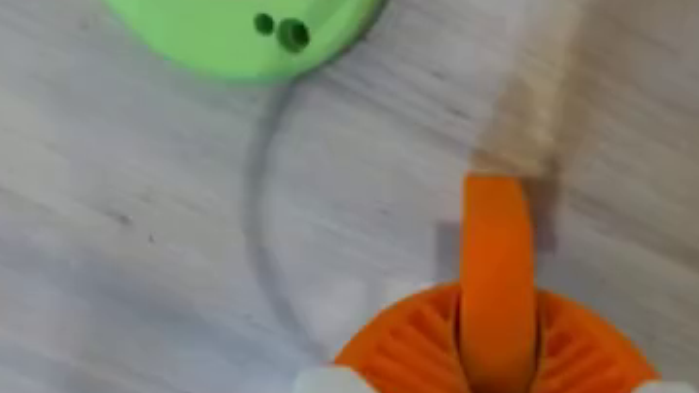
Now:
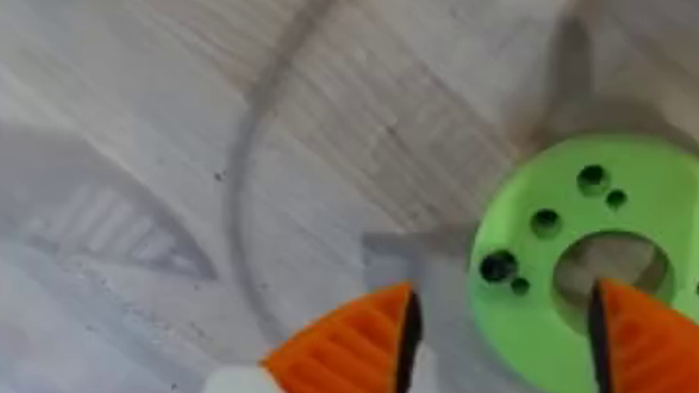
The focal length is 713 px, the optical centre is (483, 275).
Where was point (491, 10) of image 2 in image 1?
out of view
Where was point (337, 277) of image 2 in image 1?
[6, 39]
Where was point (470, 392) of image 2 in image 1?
[188, 134]
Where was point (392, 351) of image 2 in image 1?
on the gripper
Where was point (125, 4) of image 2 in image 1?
out of view
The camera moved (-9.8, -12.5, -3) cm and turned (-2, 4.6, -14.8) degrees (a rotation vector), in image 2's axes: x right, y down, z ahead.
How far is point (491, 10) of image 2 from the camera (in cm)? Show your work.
Match in image 1: out of view, so can't triangulate
Estimated depth: about 20.8 cm
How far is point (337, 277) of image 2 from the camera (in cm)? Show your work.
Match in image 1: (6, 39)
Lens distortion: small
With the camera's turn undone = (6, 39) rotated by (2, -4.6, 14.8) degrees = (-2, -134)
Disparity in y = -134 - 277 = -411 px
Pixels from centre = -134 - 275 = -409 px
Depth = (focal length * move down - pixels from centre * move ahead) / disparity = (713 * (-12.5) - (-409) * (-3)) / (-411) = (-8912.5 - 1227) / (-411) = -10139.5 / (-411) = 24.7 cm
